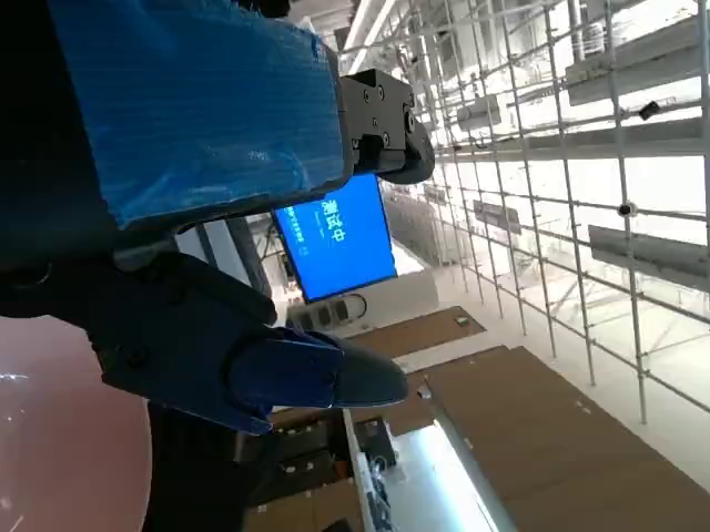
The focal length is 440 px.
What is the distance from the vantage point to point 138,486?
25.5 centimetres

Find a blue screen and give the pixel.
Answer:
[334, 233]

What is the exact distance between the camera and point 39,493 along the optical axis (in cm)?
21.8
